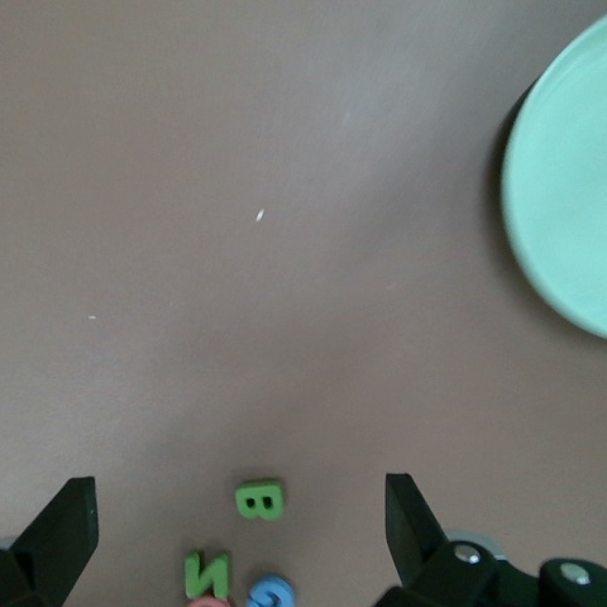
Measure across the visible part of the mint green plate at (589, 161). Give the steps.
Physical size ≈ 17.3 cm
Edges: (588, 29), (588, 329)
Size in pixels = 329 − 29 = 300 px
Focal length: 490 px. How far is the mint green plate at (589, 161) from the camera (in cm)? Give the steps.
Distance from the camera = focal length × physical size ÷ size in pixels = 490 × 17.3 ÷ 300 = 28.3 cm
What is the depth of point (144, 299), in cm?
33.3
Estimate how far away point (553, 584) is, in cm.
9.2
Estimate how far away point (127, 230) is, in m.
0.33
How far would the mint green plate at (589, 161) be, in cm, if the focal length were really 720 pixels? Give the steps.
Distance from the camera = focal length × physical size ÷ size in pixels = 720 × 17.3 ÷ 300 = 41.5 cm
